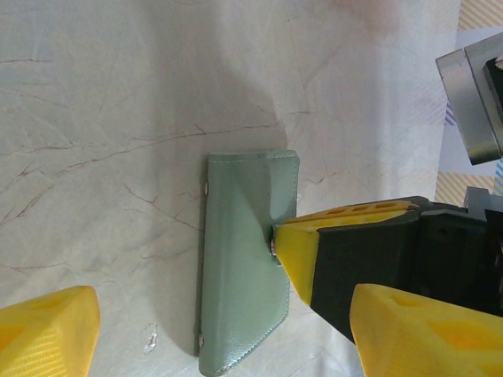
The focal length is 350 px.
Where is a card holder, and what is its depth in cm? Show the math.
Pixel: (244, 286)
Edges: (243, 358), (254, 153)
Size in pixels = √((254 - 243)² + (358 - 153)²) = 205 px
Real size ≈ 10.5 cm
Distance from the camera = focal length · real size / size in pixels = 350 · 10.5 / 205 = 17.9 cm
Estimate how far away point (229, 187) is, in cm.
15.8
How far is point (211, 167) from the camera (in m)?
0.158
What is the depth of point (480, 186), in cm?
61.6
